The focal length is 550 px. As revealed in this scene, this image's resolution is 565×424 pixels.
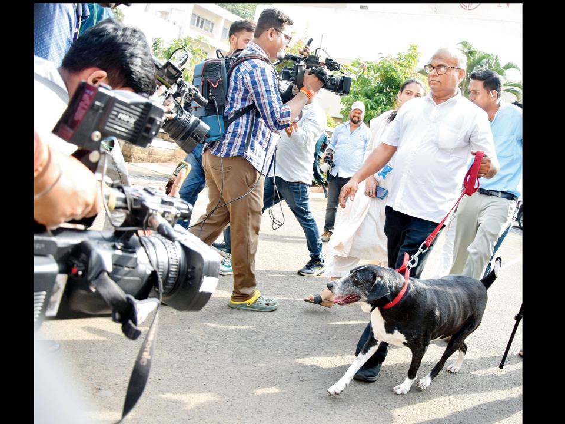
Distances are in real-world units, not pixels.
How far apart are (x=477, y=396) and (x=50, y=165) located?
3.00m

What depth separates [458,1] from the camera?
75.0 inches

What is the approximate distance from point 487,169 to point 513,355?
5.21 ft

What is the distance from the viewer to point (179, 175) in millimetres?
2153

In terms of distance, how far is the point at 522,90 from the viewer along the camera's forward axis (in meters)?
2.07

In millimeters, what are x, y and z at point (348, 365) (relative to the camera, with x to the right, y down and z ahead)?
(433, 1011, 3623)

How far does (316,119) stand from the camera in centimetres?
596

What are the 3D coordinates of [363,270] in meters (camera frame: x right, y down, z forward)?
(0.46, 0.33, 3.13)

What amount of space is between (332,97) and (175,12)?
605 inches

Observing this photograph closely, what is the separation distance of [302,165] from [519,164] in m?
2.04

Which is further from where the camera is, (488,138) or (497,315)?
(497,315)

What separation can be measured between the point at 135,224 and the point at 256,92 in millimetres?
2358

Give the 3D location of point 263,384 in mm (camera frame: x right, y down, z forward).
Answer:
(-109, 986, 3157)

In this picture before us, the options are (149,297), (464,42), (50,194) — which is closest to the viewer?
(50,194)

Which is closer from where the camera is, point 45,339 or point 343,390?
point 45,339

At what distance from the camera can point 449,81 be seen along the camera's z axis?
11.8 feet

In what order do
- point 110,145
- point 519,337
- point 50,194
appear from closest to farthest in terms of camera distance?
point 50,194
point 110,145
point 519,337

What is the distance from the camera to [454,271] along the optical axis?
482 centimetres

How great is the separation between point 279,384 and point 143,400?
0.80 m

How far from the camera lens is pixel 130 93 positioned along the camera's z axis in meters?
1.45

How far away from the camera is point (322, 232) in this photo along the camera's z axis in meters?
8.39

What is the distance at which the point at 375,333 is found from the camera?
10.7 ft

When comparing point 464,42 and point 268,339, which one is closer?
point 268,339
